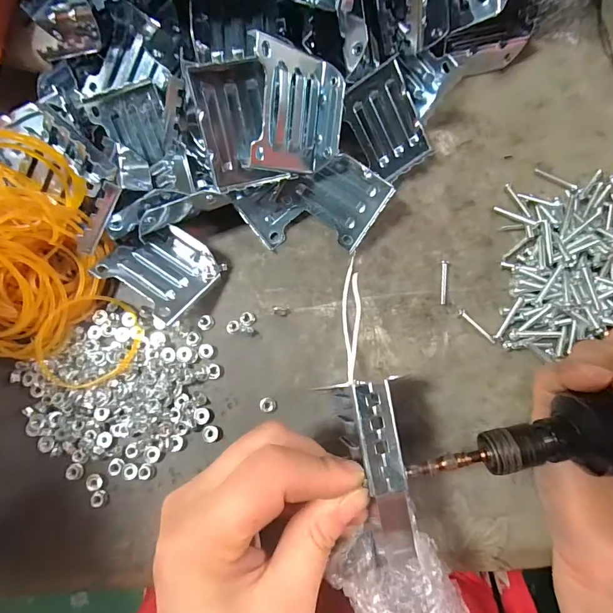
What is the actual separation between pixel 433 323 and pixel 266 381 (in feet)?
0.350

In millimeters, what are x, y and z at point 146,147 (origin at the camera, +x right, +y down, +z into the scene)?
(-101, -100, 238)

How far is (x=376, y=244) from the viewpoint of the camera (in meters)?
0.239

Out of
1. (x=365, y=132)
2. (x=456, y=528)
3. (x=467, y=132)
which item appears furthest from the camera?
(x=467, y=132)

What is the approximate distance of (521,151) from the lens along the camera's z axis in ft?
0.817

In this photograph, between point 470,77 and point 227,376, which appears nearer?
point 227,376

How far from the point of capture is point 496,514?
206 mm

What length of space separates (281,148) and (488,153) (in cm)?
14.3

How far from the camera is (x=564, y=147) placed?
249 millimetres

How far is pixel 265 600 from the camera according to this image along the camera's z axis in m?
0.137

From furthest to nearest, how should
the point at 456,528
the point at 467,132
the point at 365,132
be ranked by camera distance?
the point at 467,132
the point at 365,132
the point at 456,528

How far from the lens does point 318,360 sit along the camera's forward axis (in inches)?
8.93

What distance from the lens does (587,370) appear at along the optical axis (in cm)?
16.0

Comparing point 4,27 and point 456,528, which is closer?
point 456,528

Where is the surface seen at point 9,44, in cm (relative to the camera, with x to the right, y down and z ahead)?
(-19.1, -16.8, 24.3)

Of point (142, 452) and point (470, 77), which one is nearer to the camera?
point (142, 452)

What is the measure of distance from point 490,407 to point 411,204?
0.132m

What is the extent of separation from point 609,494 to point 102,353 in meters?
0.270

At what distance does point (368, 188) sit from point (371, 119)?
1.70 inches

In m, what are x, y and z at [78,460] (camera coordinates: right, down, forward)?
(-0.129, 0.087, 0.213)

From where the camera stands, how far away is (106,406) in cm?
21.4

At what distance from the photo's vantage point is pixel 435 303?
229 mm

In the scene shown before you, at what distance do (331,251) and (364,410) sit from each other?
0.362 ft
